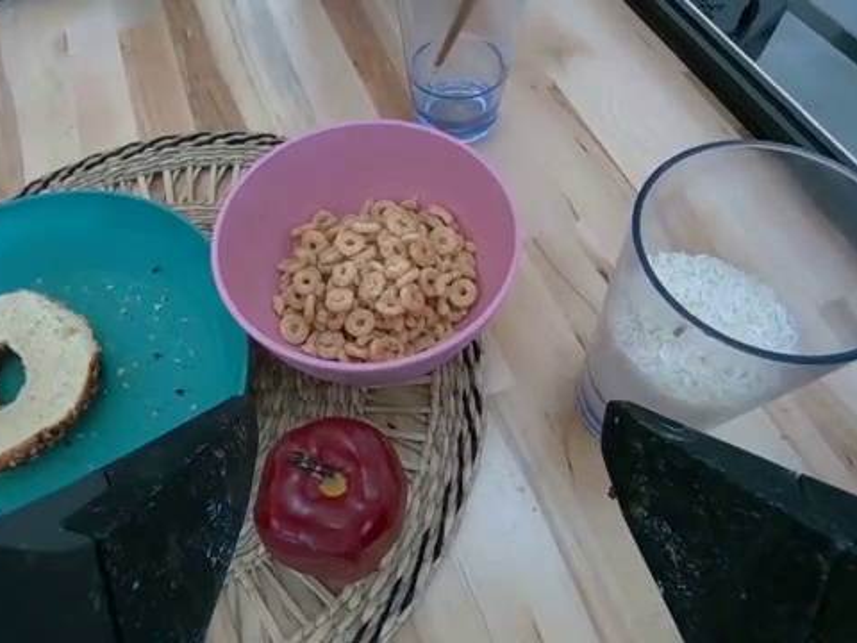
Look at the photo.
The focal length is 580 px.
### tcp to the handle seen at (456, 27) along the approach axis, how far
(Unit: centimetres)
about 27.9 cm

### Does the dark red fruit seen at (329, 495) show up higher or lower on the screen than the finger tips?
lower

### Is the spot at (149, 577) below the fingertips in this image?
yes

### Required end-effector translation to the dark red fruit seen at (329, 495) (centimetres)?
left by 3.2 cm, down by 8.8 cm and forward by 9.5 cm

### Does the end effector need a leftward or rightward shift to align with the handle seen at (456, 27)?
right

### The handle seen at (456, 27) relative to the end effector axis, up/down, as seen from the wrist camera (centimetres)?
up by 10.1 cm

